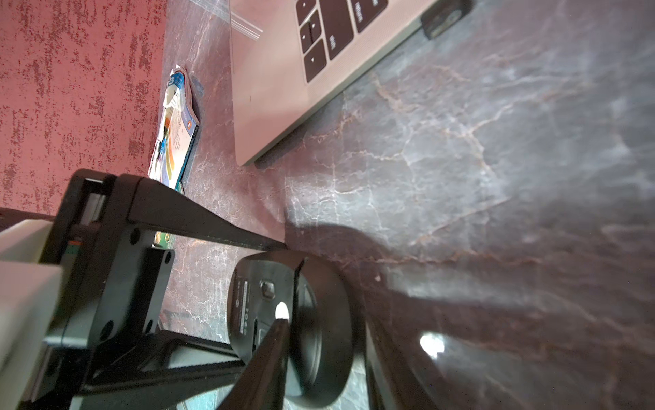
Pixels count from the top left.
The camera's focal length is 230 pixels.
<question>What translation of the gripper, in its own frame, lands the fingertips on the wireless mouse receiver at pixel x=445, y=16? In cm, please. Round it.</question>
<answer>right by 4 cm, up by 11 cm and forward by 4 cm</answer>
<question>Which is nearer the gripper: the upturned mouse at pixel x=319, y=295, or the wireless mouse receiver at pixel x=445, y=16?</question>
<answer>the upturned mouse</answer>
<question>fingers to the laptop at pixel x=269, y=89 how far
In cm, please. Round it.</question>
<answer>15 cm</answer>
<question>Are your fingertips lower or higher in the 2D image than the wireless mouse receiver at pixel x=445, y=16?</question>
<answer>lower</answer>
